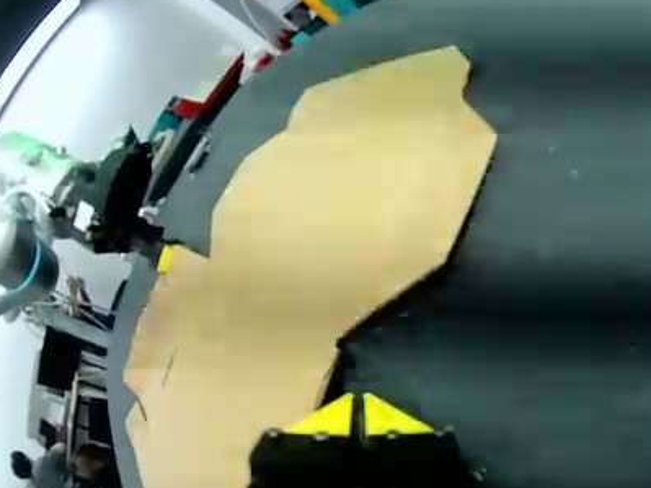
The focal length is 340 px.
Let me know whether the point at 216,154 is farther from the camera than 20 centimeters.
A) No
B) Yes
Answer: B
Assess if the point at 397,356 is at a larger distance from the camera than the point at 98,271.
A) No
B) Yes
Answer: A
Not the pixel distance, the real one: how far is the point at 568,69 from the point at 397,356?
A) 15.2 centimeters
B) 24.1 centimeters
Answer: A
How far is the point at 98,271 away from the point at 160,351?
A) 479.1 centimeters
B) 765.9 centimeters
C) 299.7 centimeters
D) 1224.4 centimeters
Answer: C
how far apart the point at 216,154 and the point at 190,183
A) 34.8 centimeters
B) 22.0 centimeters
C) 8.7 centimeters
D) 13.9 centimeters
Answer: C
